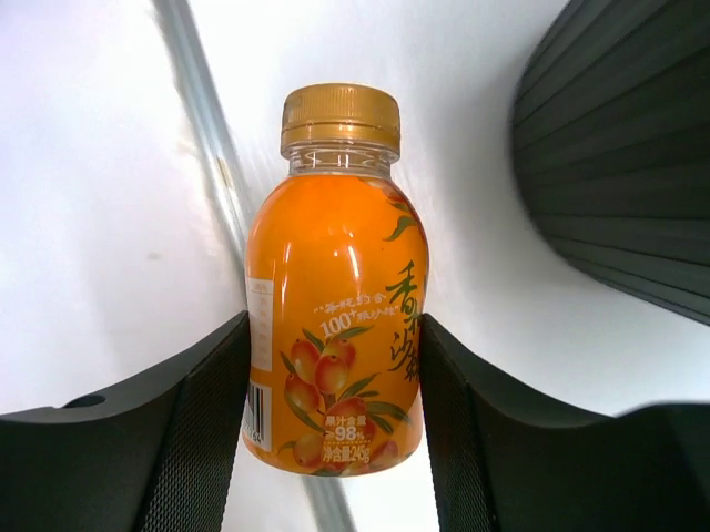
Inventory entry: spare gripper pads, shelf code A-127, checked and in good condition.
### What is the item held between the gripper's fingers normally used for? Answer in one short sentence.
It is used to hold a fruit drink.

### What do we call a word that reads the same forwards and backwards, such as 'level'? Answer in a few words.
A palindrome

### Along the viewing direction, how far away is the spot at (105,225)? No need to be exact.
around 10 inches

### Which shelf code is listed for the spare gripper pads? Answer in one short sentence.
The shelf code is A-127.

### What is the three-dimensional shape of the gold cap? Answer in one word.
Cylindrical

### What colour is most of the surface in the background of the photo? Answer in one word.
White

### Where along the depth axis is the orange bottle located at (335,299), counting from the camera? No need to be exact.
around 4 inches

